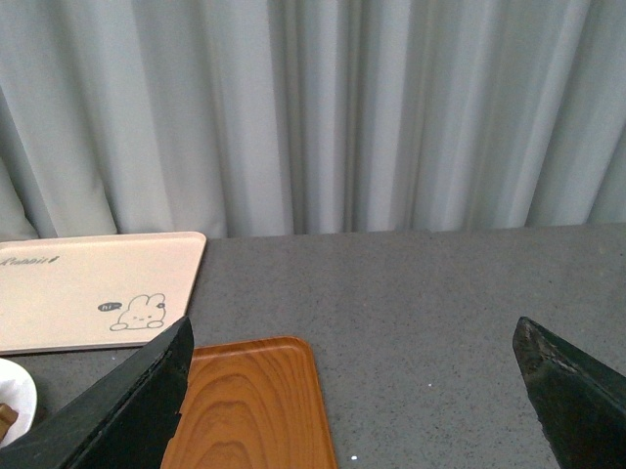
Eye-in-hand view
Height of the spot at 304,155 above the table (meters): 0.143
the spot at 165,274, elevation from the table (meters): 0.000
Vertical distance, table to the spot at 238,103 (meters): 0.238
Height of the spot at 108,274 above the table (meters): 0.000
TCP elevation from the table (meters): 0.284
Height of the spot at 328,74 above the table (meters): 0.277
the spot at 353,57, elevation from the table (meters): 0.299
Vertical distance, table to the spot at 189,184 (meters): 0.110
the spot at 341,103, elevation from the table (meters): 0.233
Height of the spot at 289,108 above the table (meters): 0.224
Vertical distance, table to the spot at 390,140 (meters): 0.170
